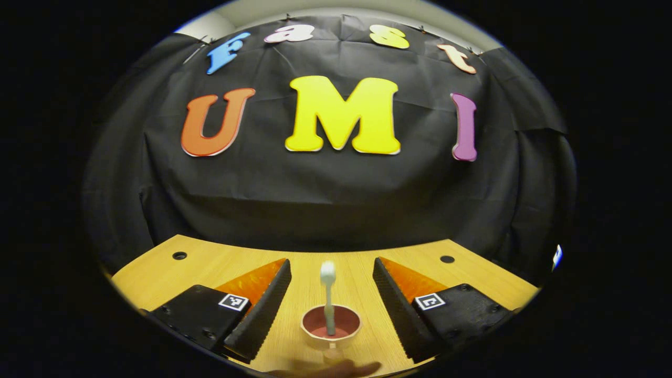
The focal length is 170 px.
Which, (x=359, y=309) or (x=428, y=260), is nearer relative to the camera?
(x=359, y=309)

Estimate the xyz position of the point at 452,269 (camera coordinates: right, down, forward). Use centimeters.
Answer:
(33.1, 24.4, 33.6)

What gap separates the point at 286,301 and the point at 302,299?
1.26 inches

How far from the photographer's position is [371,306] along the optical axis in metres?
0.25

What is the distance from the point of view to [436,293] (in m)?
0.07

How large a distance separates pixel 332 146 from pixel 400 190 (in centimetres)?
24.4

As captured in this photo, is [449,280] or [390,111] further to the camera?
[390,111]

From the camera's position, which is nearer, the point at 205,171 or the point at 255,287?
the point at 255,287

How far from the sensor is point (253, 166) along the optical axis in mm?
443

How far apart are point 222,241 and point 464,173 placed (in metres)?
0.90

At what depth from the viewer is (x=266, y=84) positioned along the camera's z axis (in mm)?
420

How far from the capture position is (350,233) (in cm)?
49.4

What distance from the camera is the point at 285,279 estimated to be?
0.389 feet

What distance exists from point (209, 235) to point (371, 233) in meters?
0.56

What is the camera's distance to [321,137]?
446 millimetres

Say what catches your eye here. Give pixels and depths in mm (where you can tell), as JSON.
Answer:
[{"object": "cup", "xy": [346, 327]}, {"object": "toothbrush", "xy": [328, 297]}, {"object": "wooden desktop", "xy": [210, 265], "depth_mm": 310}]

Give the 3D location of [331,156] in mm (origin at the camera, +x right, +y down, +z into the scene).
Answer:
(-7, -113, 453)

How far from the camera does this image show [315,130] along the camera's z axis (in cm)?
44.2
